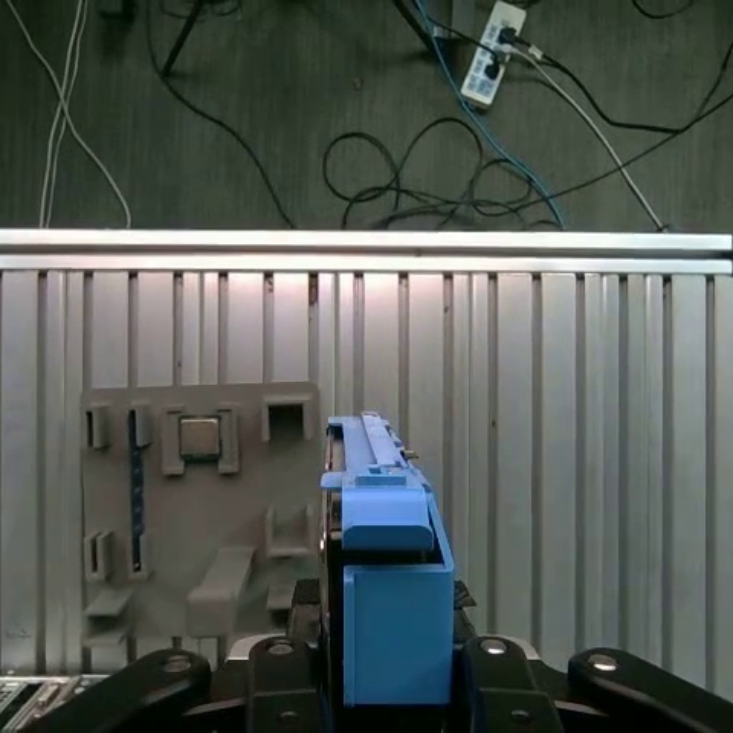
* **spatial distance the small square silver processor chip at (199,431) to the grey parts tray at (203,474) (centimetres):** 4.0
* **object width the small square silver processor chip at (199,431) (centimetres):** 3.4
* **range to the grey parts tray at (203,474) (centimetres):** 52.5
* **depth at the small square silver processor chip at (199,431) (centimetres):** 51.4
